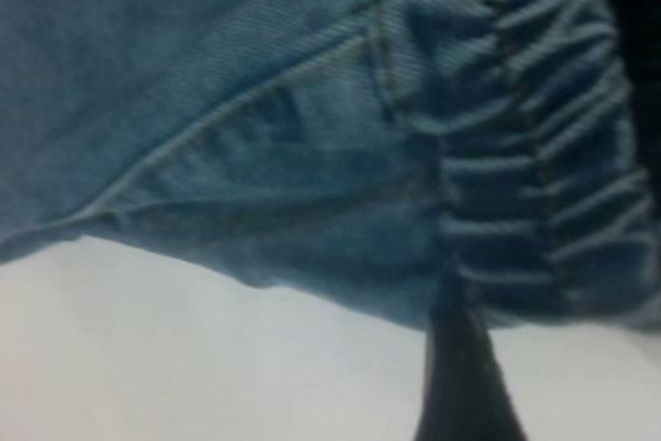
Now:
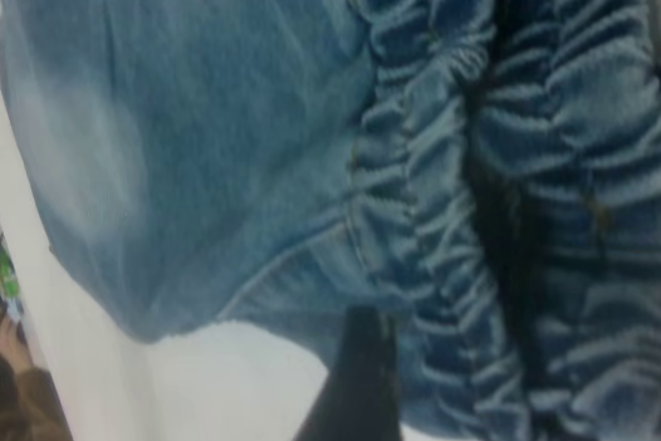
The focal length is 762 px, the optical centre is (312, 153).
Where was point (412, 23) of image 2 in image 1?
out of view
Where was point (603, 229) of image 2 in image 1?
out of view
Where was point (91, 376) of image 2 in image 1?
out of view
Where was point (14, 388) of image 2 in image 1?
out of view
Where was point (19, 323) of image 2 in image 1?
out of view
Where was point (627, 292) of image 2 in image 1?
out of view
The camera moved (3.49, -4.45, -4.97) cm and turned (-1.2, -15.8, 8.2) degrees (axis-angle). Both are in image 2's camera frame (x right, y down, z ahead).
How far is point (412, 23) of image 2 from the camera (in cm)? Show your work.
Match in image 1: out of view, so can't triangulate
Estimated depth ≈ 16.8 cm
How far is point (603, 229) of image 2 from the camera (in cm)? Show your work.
Match in image 1: out of view, so can't triangulate
Estimated depth ≈ 13.9 cm
